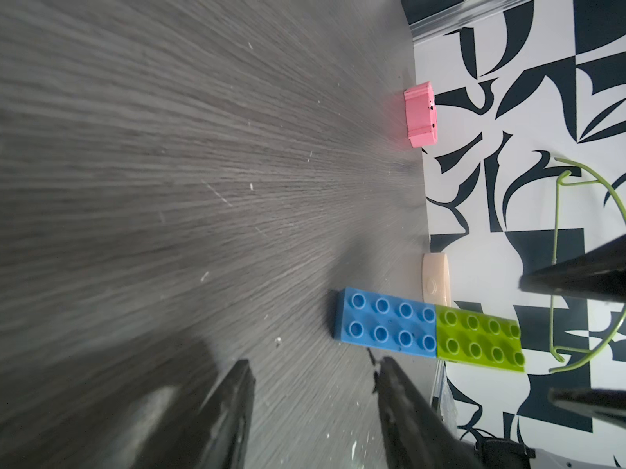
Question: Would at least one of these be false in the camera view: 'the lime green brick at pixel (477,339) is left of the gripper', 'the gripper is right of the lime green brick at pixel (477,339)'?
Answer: yes

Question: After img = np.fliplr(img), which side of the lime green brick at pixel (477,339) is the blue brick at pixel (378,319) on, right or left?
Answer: right

